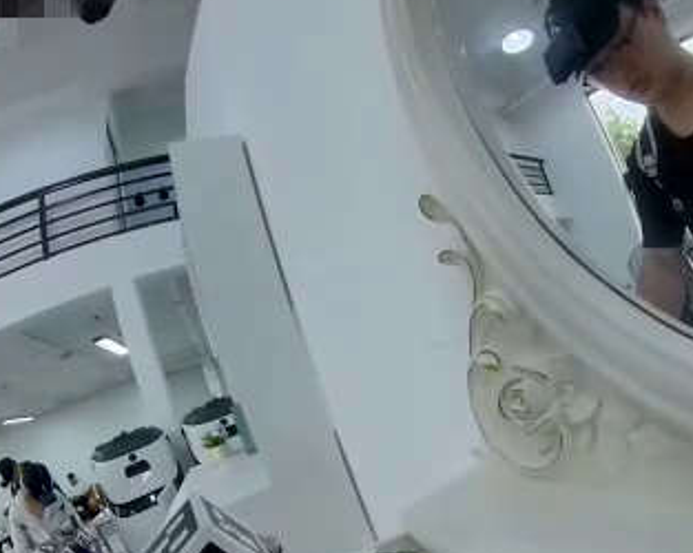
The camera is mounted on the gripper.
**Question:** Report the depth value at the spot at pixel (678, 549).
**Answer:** 4.2 inches

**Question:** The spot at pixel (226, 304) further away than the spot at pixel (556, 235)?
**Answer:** yes

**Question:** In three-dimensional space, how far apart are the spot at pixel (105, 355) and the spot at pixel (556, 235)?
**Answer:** 198.0 inches

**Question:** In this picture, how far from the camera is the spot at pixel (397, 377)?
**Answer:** 21.5 inches

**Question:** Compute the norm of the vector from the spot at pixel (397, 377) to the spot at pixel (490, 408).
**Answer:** 9.7 inches

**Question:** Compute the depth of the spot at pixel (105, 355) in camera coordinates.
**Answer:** 153.9 inches

